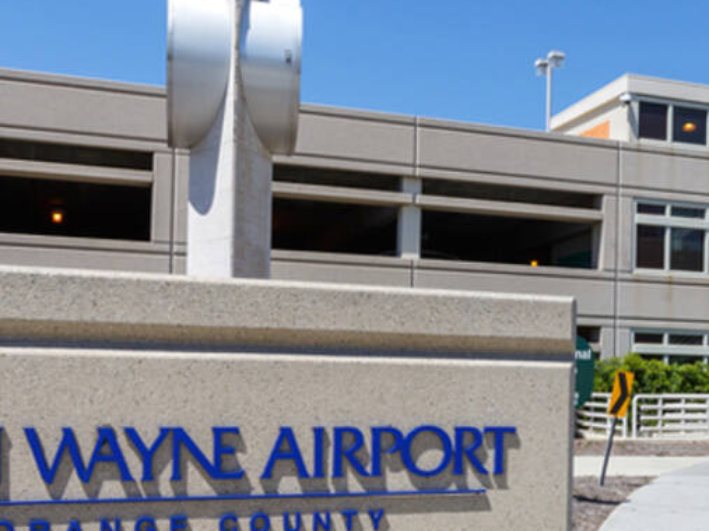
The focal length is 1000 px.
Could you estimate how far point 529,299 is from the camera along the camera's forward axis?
15.9 feet

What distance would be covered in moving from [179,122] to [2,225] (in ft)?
121

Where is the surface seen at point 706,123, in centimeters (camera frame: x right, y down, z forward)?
(1316, -542, 3647)

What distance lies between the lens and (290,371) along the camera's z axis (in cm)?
456

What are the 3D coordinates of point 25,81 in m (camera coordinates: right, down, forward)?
(-8.96, -5.03, 31.23)

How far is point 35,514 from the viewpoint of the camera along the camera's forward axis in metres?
4.31

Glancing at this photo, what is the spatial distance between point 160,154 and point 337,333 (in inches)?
1098

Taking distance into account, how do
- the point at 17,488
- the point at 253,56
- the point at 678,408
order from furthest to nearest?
the point at 678,408
the point at 253,56
the point at 17,488

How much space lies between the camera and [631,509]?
13.0 meters

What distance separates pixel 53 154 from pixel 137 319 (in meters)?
29.1

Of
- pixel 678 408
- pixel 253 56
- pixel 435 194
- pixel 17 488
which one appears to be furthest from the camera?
pixel 435 194

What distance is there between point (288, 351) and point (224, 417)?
400 mm

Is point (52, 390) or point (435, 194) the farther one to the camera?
point (435, 194)

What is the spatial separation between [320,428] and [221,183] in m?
2.09

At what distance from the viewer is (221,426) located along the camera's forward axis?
4.49 m

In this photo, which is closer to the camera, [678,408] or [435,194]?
[678,408]

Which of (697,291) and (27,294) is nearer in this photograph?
(27,294)

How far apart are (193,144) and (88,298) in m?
2.16

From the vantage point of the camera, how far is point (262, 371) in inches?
179

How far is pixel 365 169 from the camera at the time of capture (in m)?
32.8

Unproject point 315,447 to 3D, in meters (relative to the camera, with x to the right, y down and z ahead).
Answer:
(-0.17, 0.83, 4.57)

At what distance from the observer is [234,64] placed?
613cm

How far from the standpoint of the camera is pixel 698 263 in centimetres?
3471
